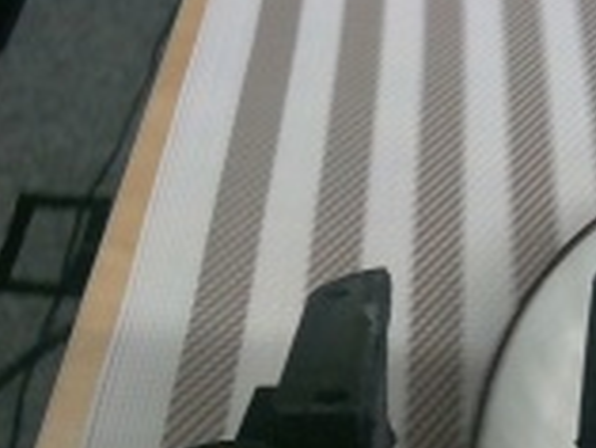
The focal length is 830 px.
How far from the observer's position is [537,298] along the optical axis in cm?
13.8

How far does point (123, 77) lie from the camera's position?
1.165 metres

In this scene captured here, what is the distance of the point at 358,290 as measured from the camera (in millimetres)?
103

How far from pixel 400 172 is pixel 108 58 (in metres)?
1.042

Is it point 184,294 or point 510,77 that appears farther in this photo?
point 510,77

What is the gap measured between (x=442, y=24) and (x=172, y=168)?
9.0 centimetres

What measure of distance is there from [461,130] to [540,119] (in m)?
0.022

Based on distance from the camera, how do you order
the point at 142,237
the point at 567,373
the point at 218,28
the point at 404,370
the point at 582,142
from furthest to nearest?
1. the point at 218,28
2. the point at 582,142
3. the point at 142,237
4. the point at 404,370
5. the point at 567,373

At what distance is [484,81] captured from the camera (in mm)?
222

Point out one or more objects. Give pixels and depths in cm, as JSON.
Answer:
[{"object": "striped mat", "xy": [521, 32], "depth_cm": 23.5}]

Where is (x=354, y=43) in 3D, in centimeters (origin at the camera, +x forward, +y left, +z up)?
(23.0, -1.6, 4.8)

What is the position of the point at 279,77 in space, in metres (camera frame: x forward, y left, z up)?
(0.221, 0.004, 0.037)

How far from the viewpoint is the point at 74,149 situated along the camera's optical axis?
3.541 feet

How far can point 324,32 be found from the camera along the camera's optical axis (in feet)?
0.764

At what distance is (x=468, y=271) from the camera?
7.15 inches

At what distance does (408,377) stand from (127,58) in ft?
3.544

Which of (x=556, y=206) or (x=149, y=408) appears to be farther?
(x=556, y=206)

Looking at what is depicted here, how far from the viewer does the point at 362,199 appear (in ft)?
0.640
